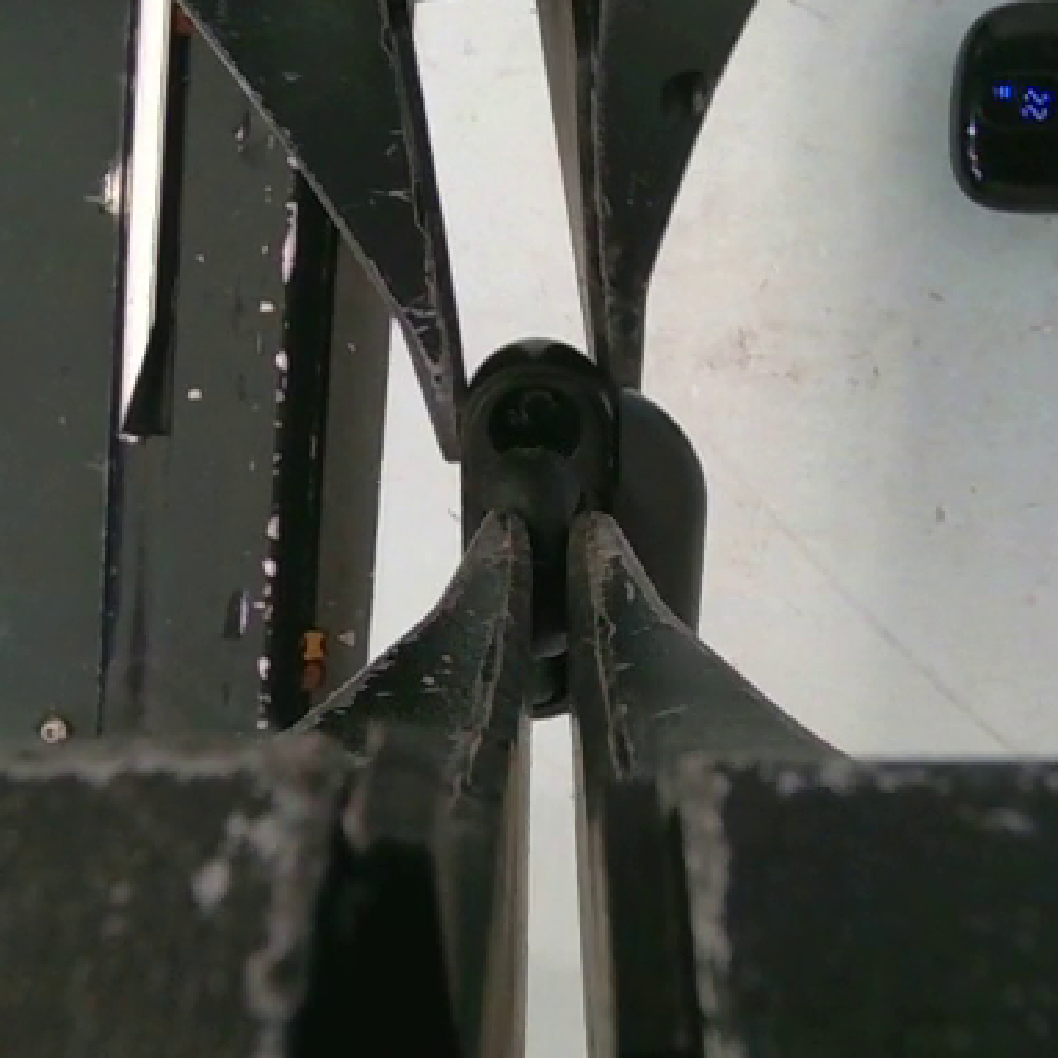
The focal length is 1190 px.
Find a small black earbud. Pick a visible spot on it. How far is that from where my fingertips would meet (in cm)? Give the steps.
Where the fingertips would meet: at (551, 540), depth ≈ 14.9 cm
Small black earbud: at (1048, 70), depth ≈ 29.2 cm
Ahead = object depth - fingertip depth = 29.2 - 14.9 = 14.3 cm
Right of the fingertips ≈ 12.2 cm
Down from the fingertips ≈ -9.8 cm
Straight-line distance = √(ahead² + right² + down²) = √(14.3² + 12.2² + (-9.8)²) = 21.2 cm
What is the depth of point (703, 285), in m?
0.34
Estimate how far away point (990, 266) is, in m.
0.32
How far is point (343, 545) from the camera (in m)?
0.39
